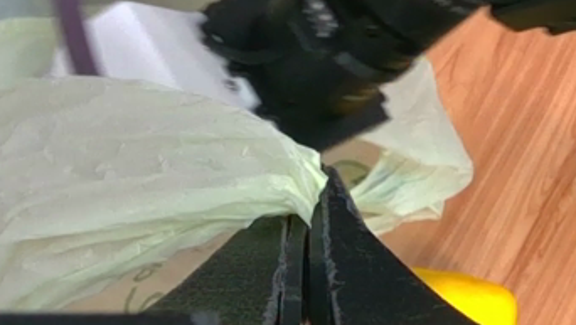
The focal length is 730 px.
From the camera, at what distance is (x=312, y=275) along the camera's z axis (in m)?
0.10

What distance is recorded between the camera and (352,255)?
0.10 m

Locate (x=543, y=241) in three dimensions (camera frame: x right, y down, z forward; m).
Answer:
(0.181, 0.056, 0.515)

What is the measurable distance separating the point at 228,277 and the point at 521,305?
1.473ft

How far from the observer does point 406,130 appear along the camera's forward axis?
14.59 inches

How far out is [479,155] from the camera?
0.51 m

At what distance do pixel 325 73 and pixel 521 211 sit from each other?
0.961ft

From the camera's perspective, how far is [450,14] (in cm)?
24.3

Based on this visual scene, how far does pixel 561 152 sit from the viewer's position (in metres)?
0.53

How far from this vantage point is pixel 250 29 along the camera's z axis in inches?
11.11

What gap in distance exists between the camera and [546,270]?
1.678 feet

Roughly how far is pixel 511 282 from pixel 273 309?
0.45 m

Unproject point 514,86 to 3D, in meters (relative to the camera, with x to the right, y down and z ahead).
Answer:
(0.168, -0.056, 0.531)

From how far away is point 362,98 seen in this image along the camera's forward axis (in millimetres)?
290

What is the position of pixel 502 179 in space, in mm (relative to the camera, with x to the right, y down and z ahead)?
(152, 12, 513)
